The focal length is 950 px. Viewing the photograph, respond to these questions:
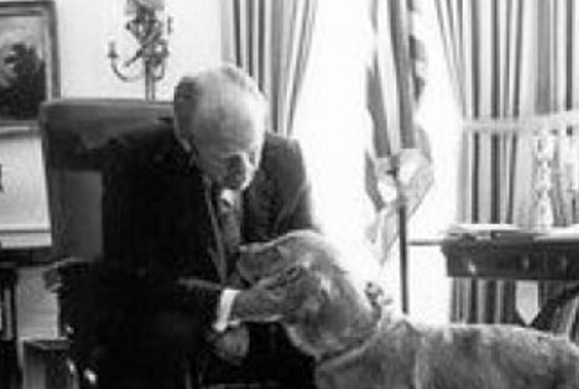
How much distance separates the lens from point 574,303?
3.74 m

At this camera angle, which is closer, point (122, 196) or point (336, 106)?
point (122, 196)

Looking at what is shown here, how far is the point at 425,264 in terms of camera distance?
3.87 metres

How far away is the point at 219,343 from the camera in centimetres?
212

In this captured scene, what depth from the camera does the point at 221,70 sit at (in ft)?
7.00

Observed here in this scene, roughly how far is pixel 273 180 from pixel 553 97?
1925 mm

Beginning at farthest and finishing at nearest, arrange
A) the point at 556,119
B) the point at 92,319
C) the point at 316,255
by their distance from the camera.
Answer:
the point at 556,119 → the point at 92,319 → the point at 316,255

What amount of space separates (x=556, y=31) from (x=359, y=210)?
3.55 feet

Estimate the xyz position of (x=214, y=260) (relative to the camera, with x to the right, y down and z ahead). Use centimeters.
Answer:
(-17, 15, 218)

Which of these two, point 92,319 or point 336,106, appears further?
point 336,106

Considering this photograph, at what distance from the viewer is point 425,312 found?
3.80 m

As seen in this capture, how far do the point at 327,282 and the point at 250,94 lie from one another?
18.1 inches

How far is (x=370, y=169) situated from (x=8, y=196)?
5.45ft

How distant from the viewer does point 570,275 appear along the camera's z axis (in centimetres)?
283

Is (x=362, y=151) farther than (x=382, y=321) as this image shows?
Yes

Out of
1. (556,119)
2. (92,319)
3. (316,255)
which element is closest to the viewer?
(316,255)

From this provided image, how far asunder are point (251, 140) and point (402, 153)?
1844mm

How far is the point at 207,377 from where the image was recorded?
223cm

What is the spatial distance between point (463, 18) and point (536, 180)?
2.49 ft

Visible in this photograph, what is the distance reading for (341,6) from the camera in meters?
4.23

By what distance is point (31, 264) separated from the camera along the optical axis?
3789 millimetres

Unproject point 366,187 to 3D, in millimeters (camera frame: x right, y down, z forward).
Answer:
(327, -29, 4016)

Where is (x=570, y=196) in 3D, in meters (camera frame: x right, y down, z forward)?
(1.12, 0.01, 3.76)
